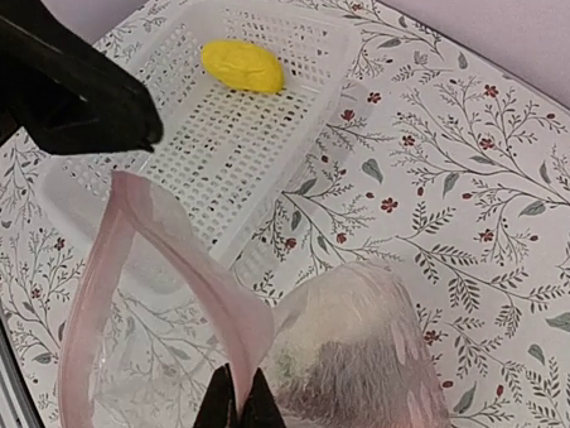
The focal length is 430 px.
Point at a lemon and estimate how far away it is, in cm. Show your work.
Position in the image: (244, 65)
Opposite edges: (240, 88), (246, 42)
Span in pixels = sqrt((246 - 240)^2 + (88 - 42)^2) = 46 px
Real span ≈ 6.0 cm
Depth = focal length * real span / span in pixels = 430 * 6.0 / 46 = 56.1 cm
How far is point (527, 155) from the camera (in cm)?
38.8
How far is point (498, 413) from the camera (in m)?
0.282
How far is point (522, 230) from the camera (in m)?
0.355
